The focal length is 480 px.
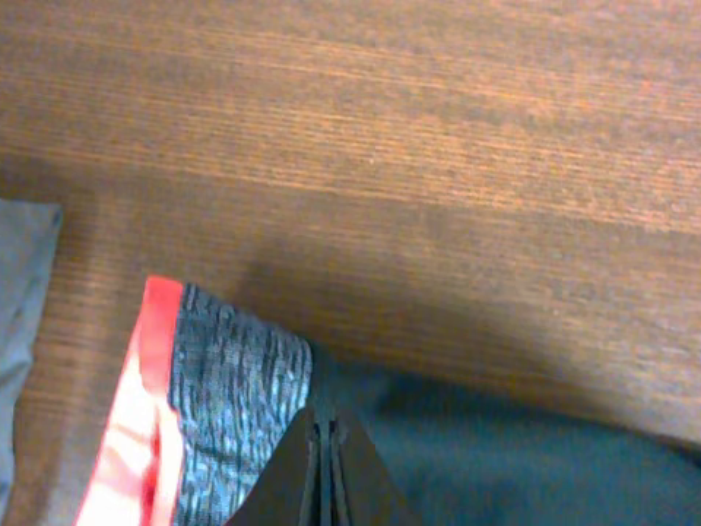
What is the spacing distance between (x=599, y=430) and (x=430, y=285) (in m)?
0.08

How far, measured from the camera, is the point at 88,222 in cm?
19.6

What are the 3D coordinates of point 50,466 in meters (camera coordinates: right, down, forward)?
(-0.120, 0.081, 0.182)

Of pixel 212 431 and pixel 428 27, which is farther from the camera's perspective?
pixel 428 27

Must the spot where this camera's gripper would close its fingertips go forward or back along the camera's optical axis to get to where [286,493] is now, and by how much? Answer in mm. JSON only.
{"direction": "back", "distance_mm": 33}

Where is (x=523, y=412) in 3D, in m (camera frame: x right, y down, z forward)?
(0.064, 0.056, 0.178)

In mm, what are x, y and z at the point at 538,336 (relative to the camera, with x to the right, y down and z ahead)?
(73, 29, 189)

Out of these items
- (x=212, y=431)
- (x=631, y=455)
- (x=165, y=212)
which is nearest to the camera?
(x=212, y=431)

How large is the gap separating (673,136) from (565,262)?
0.07 meters

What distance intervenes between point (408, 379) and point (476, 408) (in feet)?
0.09

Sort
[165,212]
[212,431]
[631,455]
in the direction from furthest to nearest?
1. [165,212]
2. [631,455]
3. [212,431]

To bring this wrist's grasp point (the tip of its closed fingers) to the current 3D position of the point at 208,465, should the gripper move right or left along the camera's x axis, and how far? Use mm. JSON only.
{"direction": "left", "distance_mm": 39}

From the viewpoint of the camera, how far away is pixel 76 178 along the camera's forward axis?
0.20 metres

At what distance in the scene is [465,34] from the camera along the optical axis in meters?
0.21

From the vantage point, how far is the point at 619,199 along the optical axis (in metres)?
0.20

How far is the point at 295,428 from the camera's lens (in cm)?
8.1

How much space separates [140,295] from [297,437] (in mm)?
139

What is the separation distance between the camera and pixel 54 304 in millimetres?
191

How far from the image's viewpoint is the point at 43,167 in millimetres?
200

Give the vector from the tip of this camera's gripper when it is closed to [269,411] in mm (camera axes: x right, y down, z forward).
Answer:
(-19, 10, 46)

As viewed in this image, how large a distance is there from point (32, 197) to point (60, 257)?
0.100 ft

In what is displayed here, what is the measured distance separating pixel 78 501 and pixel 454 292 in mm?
170

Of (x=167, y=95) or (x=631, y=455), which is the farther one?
(x=167, y=95)

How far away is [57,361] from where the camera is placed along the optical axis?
188 millimetres

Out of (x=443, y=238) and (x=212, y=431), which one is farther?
(x=443, y=238)

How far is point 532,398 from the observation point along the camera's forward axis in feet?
0.61

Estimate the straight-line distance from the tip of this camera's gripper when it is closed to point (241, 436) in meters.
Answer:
0.06
